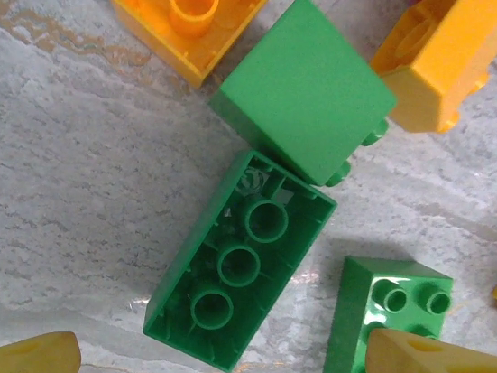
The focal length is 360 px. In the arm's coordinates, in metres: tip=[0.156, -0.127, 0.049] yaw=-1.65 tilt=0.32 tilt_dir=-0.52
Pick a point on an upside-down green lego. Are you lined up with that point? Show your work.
Upside-down green lego: at (239, 262)
Spot straight below the gripper: (213, 321)
Offset right in the picture ≈ 0.010 m
Offset up in the picture ≈ 0.017 m
Picture right, in the arm's axes = (cos(yaw), sin(yaw)) = (cos(-1.65), sin(-1.65)) = (-0.079, -0.997)
Picture up, in the arm's axes = (-sin(yaw), cos(yaw)) = (0.997, -0.079)
Move = offset right · picture right + offset up · picture up = 0.010 · (-0.079, -0.997) + 0.017 · (0.997, -0.079) = (0.016, -0.011) m
Target = tip + move = (0.156, -0.127) + (0.016, -0.011) = (0.172, -0.138) m
Length of the move = √(0.016² + (-0.011)²) = 0.019 m
Lined up (within 0.02 m)? 0.019 < 0.02, so yes
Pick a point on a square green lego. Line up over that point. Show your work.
Square green lego: at (302, 90)
Spot straight below the gripper: (213, 321)
Offset right in the picture ≈ 0.023 m
Offset up in the picture ≈ 0.067 m
Picture right, in the arm's axes = (cos(yaw), sin(yaw)) = (cos(-1.65), sin(-1.65)) = (-0.079, -0.997)
Picture up, in the arm's axes = (-sin(yaw), cos(yaw)) = (0.997, -0.079)
Move = offset right · picture right + offset up · picture up = 0.023 · (-0.079, -0.997) + 0.067 · (0.997, -0.079) = (0.065, -0.028) m
Target = tip + move = (0.156, -0.127) + (0.065, -0.028) = (0.221, -0.155) m
Length of the move = √(0.065² + (-0.028)²) = 0.071 m
Lined up before the move (within 0.02 m)? 0.071 ≥ 0.02, so no
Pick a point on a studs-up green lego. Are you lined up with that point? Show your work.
Studs-up green lego: at (379, 316)
Spot straight below the gripper: (213, 321)
Offset right in the picture ≈ 0.059 m
Offset up in the picture ≈ -0.004 m
Picture right, in the arm's axes = (cos(yaw), sin(yaw)) = (cos(-1.65), sin(-1.65)) = (-0.079, -0.997)
Picture up, in the arm's axes = (-sin(yaw), cos(yaw)) = (0.997, -0.079)
Move = offset right · picture right + offset up · picture up = 0.059 · (-0.079, -0.997) + (-0.004) · (0.997, -0.079) = (-0.009, -0.059) m
Target = tip + move = (0.156, -0.127) + (-0.009, -0.059) = (0.147, -0.186) m
Length of the move = √((-0.009)² + (-0.059)²) = 0.060 m
Lined up (within 0.02 m)? 0.060 ≥ 0.02, so no
